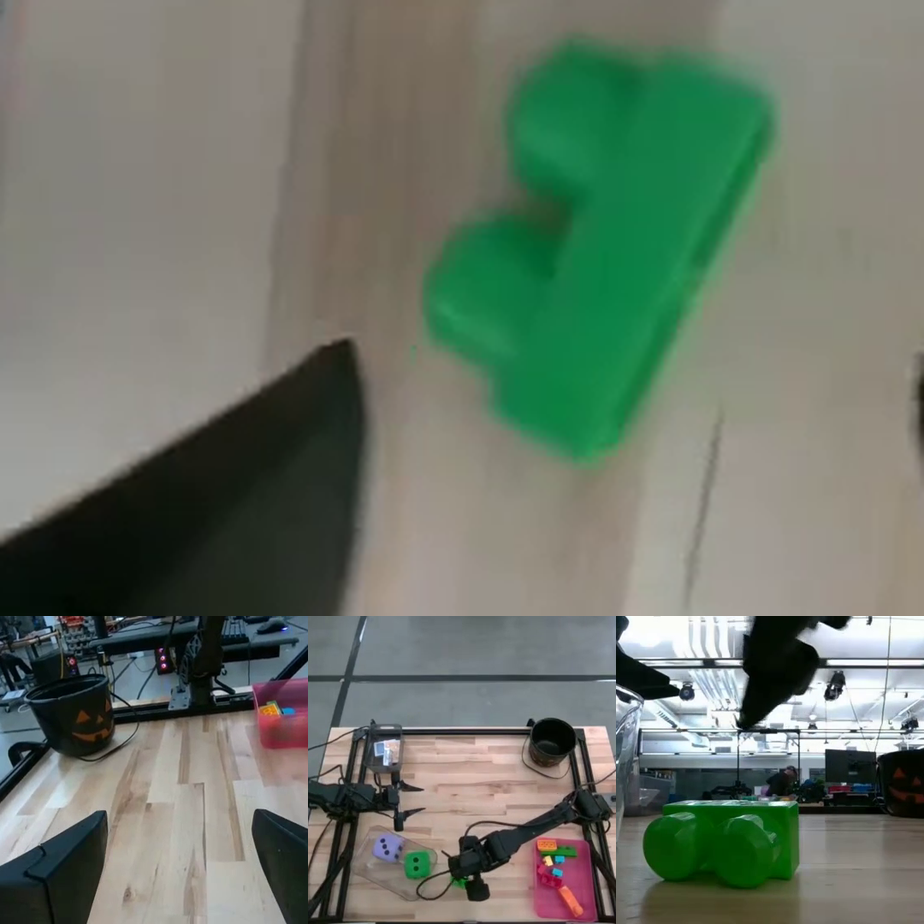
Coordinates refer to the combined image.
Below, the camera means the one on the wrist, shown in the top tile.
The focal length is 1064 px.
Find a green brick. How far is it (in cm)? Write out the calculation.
Pixel: (596, 246)
Edge pixels: (495, 416), (676, 55)
Apparent size = sqrt((676 - 495)^2 + (416 - 55)^2) = 404 px
Physical size: about 6.6 cm
Depth = focal length * physical size / apparent size = 1064 * 6.6 / 404 = 17.4 cm
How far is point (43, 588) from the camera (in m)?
0.061
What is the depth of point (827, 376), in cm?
18.8
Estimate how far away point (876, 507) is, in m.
0.187
